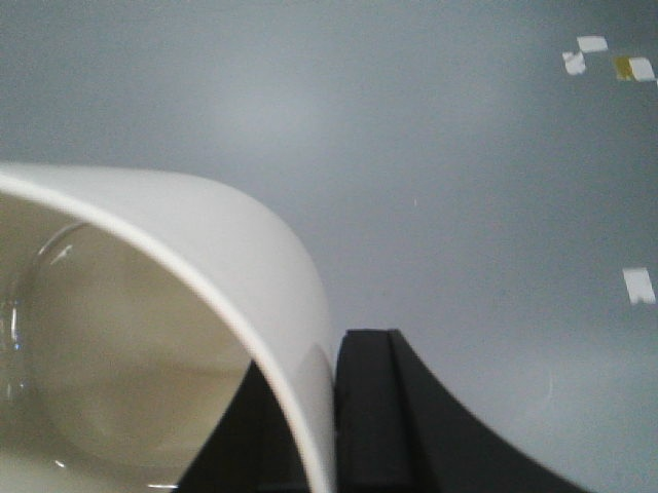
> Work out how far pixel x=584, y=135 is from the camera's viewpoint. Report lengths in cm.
around 124.4 centimetres
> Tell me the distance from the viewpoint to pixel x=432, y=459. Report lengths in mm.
around 69 millimetres
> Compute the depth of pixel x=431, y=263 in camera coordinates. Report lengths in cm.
around 110.4 centimetres
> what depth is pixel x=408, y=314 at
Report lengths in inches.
around 43.2 inches
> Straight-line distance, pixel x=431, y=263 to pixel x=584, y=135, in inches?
around 20.5 inches
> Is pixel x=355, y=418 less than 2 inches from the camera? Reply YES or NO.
NO
